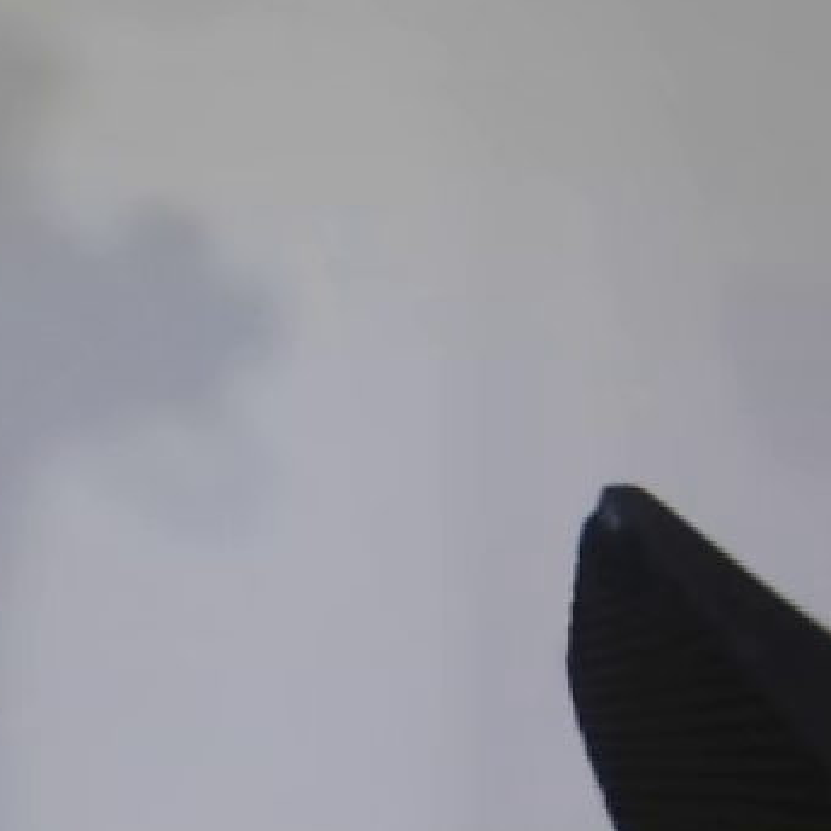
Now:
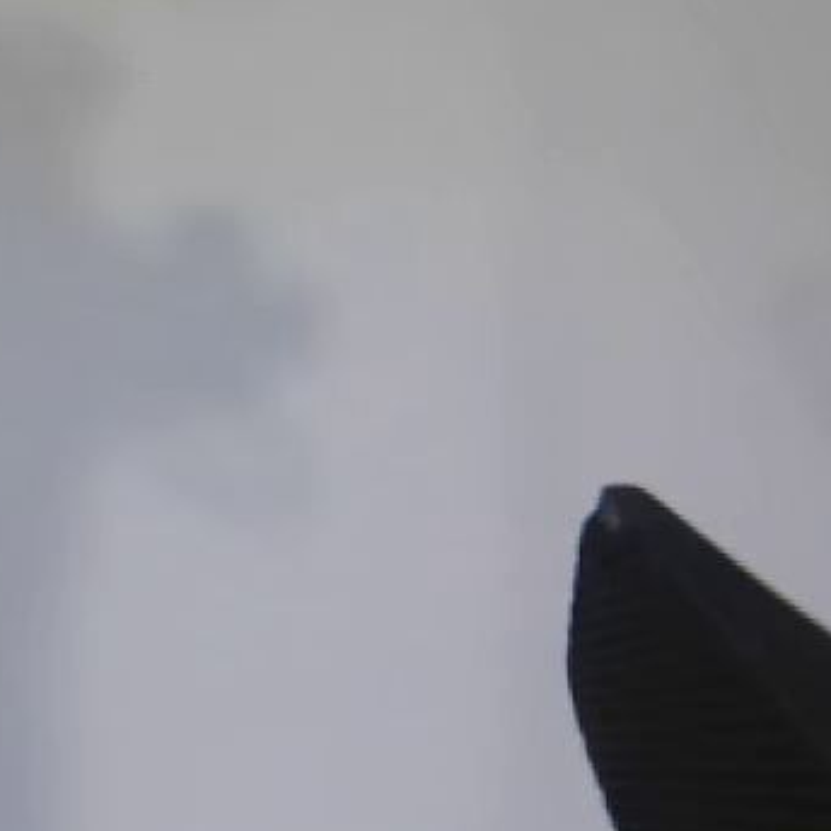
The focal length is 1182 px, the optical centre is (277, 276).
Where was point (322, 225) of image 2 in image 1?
[266, 231]
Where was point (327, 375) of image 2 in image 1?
[270, 380]
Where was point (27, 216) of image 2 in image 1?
out of view
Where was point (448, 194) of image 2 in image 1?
[391, 200]
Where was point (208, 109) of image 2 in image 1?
[152, 114]
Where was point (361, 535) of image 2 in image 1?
[304, 539]
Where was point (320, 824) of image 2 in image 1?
[262, 830]
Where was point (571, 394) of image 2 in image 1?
[511, 399]
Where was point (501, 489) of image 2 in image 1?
[442, 492]
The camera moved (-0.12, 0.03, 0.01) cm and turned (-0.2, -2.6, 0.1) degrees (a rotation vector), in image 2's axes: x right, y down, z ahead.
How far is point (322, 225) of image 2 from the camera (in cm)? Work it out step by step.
Same point in image 1: (266, 231)
Lens distortion: small
Without the rotation = (266, 231) rotated by (0.2, 2.6, -0.1) degrees = (320, 227)
Disparity in x = 320 - 322 = -2 px, too small to triangulate
Depth by eye: about 40.8 cm
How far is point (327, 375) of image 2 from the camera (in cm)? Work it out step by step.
Same point in image 1: (270, 380)
Lens distortion: small
Without the rotation = (270, 380) rotated by (0.2, 2.6, -0.1) degrees = (324, 376)
Disparity in x = 324 - 327 = -3 px, too small to triangulate
Depth by eye: about 39.3 cm
